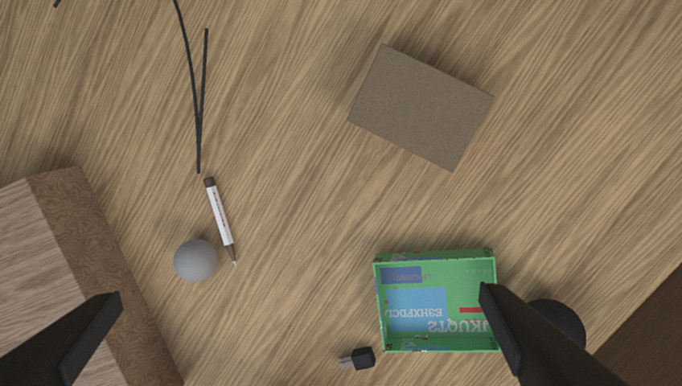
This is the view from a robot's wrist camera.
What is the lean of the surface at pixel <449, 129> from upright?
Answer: 90°
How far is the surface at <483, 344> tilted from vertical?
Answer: 0°
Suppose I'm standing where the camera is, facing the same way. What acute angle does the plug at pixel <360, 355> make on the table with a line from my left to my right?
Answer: 20°
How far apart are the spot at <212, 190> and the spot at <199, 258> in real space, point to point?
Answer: 6.2 centimetres
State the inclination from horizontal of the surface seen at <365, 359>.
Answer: 3°
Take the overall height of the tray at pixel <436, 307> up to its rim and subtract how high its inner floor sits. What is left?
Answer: 2.1 centimetres
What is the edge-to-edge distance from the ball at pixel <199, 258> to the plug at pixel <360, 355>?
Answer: 14.1 centimetres
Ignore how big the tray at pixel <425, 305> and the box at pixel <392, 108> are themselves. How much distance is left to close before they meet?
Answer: 7.2 centimetres
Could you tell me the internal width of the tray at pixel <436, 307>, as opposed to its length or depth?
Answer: 8.0 centimetres
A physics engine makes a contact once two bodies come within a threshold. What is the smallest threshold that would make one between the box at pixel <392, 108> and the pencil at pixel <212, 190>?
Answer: 14.2 centimetres
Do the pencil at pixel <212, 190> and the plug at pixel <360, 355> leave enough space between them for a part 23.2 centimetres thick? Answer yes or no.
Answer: no
